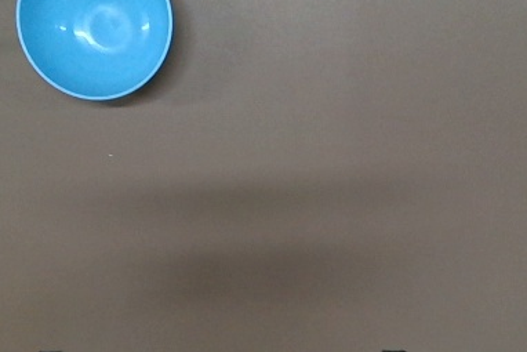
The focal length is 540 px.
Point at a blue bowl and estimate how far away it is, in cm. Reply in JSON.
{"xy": [93, 17], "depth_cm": 49.3}
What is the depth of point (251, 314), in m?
0.557
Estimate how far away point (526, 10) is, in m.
0.504
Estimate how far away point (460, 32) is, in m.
0.508
